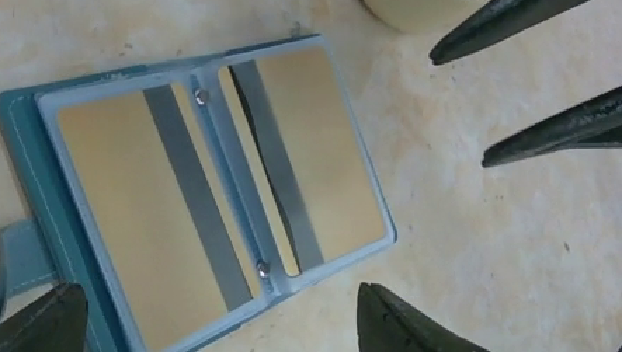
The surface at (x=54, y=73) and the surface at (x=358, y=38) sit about 17 cm from each other.
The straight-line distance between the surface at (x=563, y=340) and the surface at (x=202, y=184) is 28 cm.
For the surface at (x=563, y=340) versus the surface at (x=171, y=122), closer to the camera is the surface at (x=171, y=122).
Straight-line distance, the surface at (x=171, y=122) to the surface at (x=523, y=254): 25 cm.
